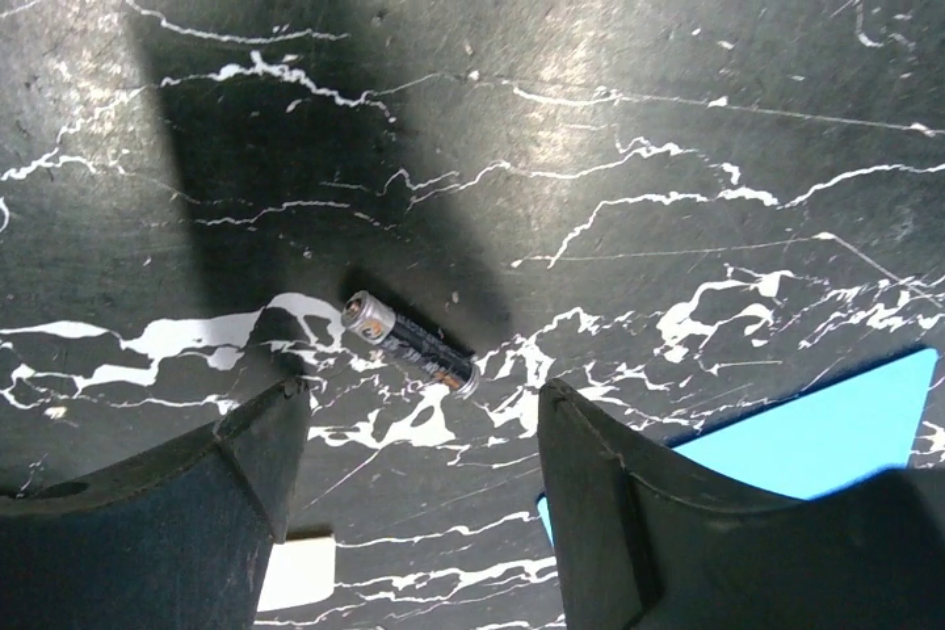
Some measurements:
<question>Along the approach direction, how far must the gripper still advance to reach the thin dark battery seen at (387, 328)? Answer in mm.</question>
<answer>About 6 millimetres along the axis.</answer>
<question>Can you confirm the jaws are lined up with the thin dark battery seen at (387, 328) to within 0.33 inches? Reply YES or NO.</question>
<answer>NO.</answer>
